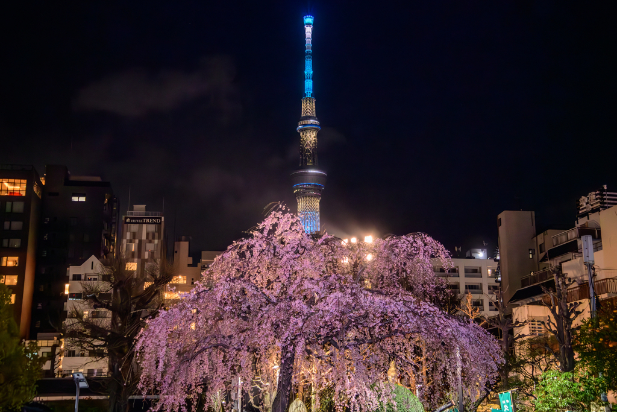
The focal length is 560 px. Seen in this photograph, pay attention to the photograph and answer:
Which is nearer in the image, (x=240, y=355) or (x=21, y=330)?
(x=240, y=355)

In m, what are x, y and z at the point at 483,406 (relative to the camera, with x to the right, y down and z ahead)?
(7.79, 8.90, 25.00)

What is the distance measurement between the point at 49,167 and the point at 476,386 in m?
71.3

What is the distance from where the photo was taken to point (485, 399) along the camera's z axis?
2683 centimetres

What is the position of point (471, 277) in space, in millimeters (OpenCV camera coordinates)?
(22316, 9818, 76938)

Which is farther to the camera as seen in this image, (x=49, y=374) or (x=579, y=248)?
(x=49, y=374)

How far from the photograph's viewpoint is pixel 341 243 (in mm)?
16359

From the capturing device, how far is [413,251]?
16.2m

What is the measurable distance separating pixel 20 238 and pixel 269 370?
6236 cm

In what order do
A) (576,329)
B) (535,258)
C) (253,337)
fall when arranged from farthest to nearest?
(535,258) > (576,329) > (253,337)

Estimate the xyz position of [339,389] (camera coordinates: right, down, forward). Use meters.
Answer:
(0.72, 4.26, 13.06)

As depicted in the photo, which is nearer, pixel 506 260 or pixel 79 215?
pixel 506 260

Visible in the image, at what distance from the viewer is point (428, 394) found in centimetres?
2077

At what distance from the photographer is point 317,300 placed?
13.6m

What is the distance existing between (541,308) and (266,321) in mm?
25184

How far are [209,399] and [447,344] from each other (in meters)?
7.17

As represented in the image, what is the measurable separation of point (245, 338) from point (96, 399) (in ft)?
84.6

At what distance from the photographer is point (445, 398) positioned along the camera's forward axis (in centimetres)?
2112

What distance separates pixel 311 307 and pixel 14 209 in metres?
64.8

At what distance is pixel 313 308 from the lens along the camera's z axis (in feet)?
41.9

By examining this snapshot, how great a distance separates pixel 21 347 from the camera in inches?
1060

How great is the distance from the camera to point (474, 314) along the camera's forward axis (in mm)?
34438

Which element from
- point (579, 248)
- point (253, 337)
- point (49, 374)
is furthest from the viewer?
point (49, 374)
